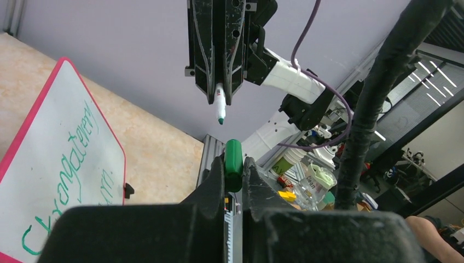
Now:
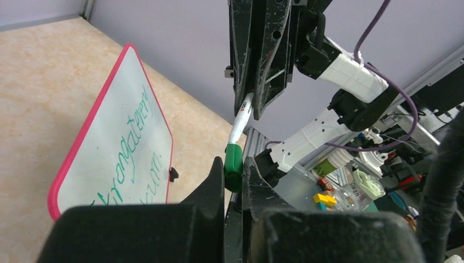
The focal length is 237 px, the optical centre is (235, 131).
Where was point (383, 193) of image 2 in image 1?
[336, 182]
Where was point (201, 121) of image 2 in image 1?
[154, 133]
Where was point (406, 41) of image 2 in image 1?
[336, 43]
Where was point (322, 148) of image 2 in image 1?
[276, 148]
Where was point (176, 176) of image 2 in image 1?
[132, 191]
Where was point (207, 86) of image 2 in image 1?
[158, 97]
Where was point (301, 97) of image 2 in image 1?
[252, 100]
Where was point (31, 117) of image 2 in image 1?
out of view
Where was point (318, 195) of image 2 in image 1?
[279, 193]
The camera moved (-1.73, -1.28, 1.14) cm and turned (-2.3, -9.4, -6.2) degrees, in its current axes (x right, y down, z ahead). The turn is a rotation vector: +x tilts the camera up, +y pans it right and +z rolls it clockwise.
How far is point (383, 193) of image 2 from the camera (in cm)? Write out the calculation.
Same point in image 1: (336, 182)
Lens distortion: small
Corrected for the turn = (336, 182) rotated by (2.3, 9.4, 6.2) degrees = (378, 190)
Parallax in x = 378 - 383 = -5 px, too small to triangulate
Depth ~ 87.8 cm
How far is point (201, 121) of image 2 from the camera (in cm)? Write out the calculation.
Same point in image 1: (154, 133)
Lens distortion: small
Corrected for the turn = (154, 133) rotated by (2.3, 9.4, 6.2) degrees = (196, 117)
Parallax in x = 196 - 201 = -5 px, too small to triangulate
Depth ~ 80.9 cm
